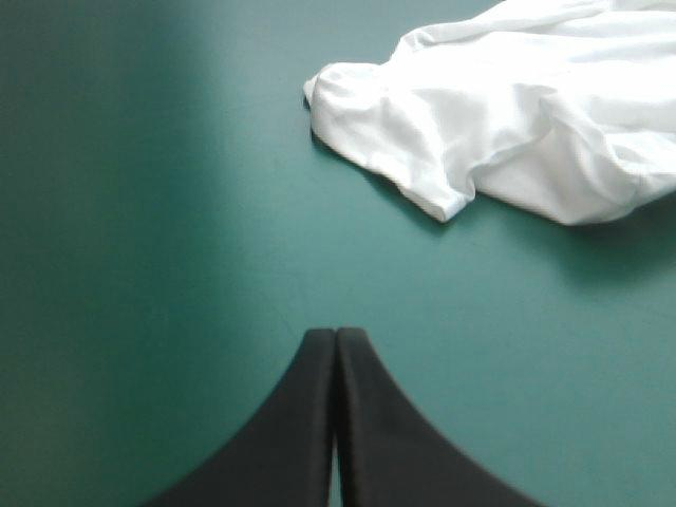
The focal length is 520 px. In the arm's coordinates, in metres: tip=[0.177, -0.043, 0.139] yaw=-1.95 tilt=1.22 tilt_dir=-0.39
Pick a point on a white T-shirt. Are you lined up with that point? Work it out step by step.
White T-shirt: pixel (536, 105)
Going straight down, the gripper lands at: (334, 505)
Error right in the picture ≈ 0.115 m
Error up in the picture ≈ 0.194 m
Picture right, in the arm's axes = (cos(yaw), sin(yaw)) = (cos(-1.95), sin(-1.95)) = (-0.370, -0.929)
Picture up, in the arm's axes = (-sin(yaw), cos(yaw)) = (0.929, -0.370)
Move = error right · picture right + error up · picture up = 0.115 · (-0.370, -0.929) + 0.194 · (0.929, -0.370) = (0.138, -0.179) m
New position = tip + move = (0.177, -0.043) + (0.138, -0.179) = (0.315, -0.222) m
Distance to move = √(0.138² + (-0.179)²) = 0.226 m
Lined up (within 0.02 m)? 0.226 ≥ 0.02, so no
